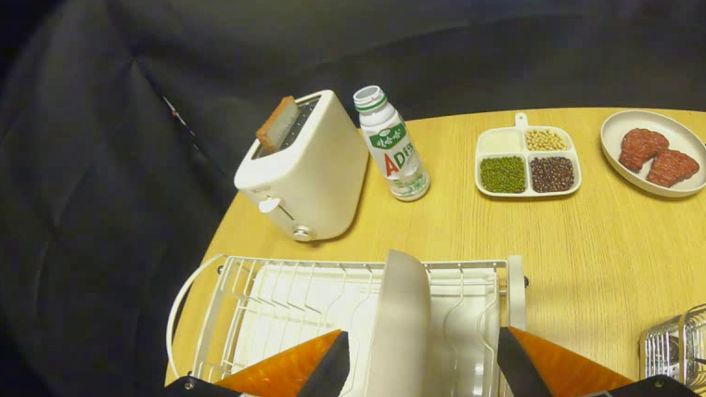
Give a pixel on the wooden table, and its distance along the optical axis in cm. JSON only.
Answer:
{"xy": [614, 269], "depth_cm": 24.9}

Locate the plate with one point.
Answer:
[397, 361]

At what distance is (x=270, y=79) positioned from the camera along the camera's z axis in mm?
670

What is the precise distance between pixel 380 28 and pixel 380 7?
5.4 centimetres

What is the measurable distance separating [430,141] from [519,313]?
0.424 m

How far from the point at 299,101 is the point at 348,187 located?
0.655ft

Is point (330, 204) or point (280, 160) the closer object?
point (280, 160)

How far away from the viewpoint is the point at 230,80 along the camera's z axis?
2.219ft

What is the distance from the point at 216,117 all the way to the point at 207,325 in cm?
63.9

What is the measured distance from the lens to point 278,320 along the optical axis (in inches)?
15.70

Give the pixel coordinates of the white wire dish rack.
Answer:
(234,315)

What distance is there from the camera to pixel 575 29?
41.4 cm

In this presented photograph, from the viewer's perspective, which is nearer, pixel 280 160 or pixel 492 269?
pixel 492 269

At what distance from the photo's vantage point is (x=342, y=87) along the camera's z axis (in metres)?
0.668

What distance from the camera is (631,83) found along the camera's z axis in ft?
1.485

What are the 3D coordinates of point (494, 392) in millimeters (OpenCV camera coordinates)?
(125, 221, 215)

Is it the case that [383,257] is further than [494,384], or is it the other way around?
[383,257]

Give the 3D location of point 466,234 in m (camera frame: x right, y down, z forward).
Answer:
(0.149, 0.054, 0.380)

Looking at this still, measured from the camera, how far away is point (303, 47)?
0.594m

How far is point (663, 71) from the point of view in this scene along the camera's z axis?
37.8 centimetres
